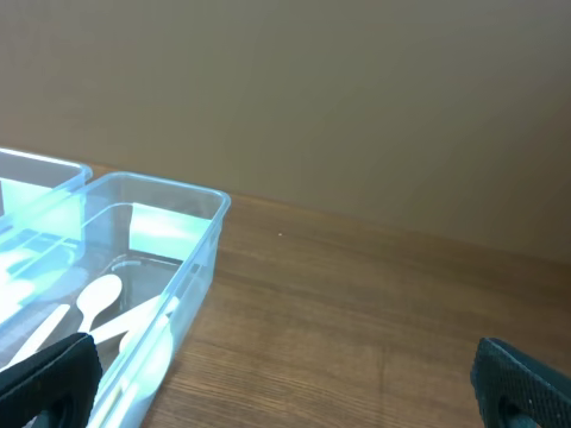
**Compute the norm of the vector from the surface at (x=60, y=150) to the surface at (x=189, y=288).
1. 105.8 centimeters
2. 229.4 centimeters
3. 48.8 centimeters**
3

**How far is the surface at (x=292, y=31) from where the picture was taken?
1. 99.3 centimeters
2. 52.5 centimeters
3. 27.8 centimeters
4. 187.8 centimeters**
2

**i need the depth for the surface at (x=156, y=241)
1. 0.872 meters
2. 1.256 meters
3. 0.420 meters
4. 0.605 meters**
3

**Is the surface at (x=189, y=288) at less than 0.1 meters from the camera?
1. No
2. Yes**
1

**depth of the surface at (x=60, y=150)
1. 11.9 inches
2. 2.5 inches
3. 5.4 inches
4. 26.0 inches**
4

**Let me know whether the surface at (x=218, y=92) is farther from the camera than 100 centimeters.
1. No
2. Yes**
1

